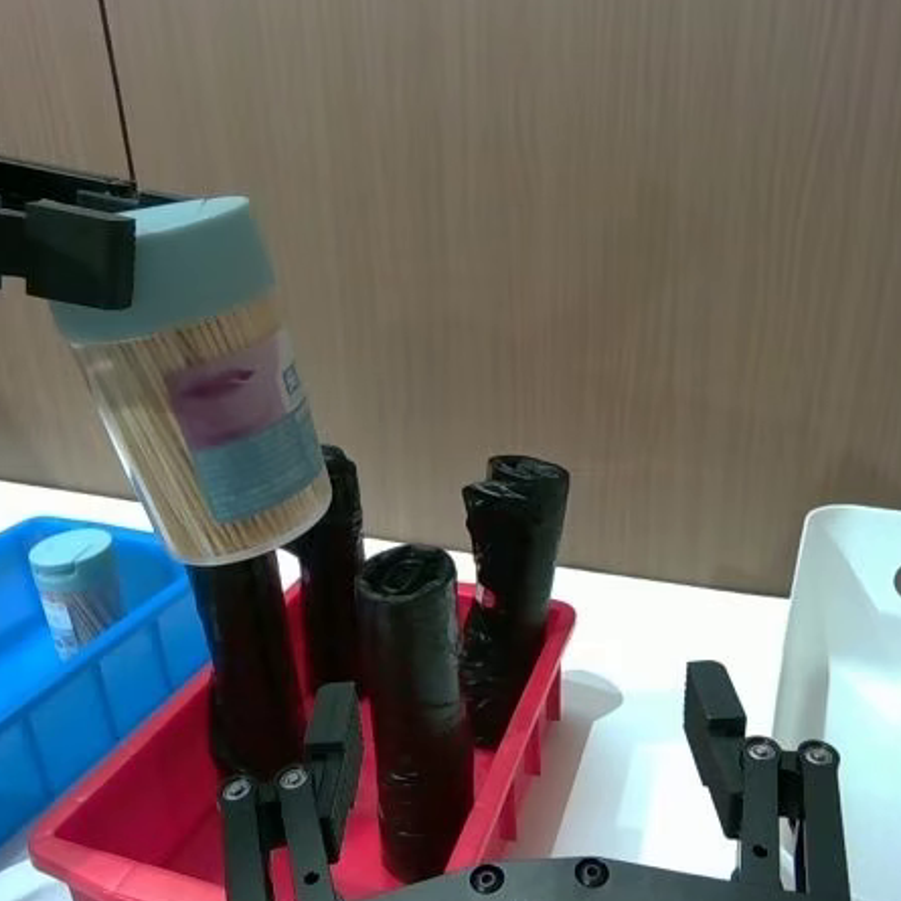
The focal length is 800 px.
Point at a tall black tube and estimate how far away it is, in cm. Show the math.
Position in the image: (407, 582)
Endpoints: (374, 717), (462, 708)
Size in pixels = sqrt((462 - 374)^2 + (717 - 708)^2) = 88 px
True size ≈ 3.8 cm
Depth = focal length * true size / size in pixels = 800 * 3.8 / 88 = 34.5 cm
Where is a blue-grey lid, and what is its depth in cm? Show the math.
Position in the image: (199, 252)
Endpoints: (140, 211), (171, 326)
Size in pixels = sqrt((171 - 140)^2 + (326 - 211)^2) = 119 px
True size ≈ 2.5 cm
Depth = focal length * true size / size in pixels = 800 * 2.5 / 119 = 16.8 cm
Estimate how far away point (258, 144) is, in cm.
61.3
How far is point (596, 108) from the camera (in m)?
0.525
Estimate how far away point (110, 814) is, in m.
0.348
